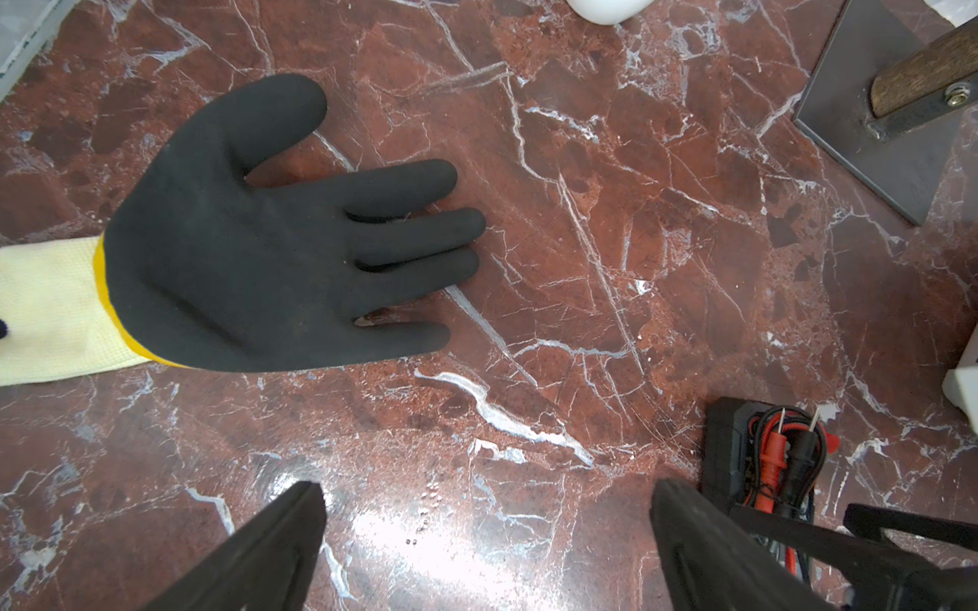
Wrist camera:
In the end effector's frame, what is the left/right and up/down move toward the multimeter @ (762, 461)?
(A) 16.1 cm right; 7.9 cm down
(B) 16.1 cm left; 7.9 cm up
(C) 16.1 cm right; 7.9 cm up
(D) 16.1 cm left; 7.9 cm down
(A) 16.1 cm right; 7.9 cm down
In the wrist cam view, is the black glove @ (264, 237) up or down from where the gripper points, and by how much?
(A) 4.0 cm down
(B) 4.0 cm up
(B) 4.0 cm up
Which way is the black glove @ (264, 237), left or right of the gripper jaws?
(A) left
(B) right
(A) left
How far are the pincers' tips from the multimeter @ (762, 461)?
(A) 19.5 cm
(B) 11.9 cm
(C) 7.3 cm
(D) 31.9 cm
(A) 19.5 cm
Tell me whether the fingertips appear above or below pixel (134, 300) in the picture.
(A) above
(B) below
(B) below
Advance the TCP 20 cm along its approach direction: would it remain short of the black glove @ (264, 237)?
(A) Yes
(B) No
(B) No
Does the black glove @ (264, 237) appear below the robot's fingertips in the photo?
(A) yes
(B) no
(B) no
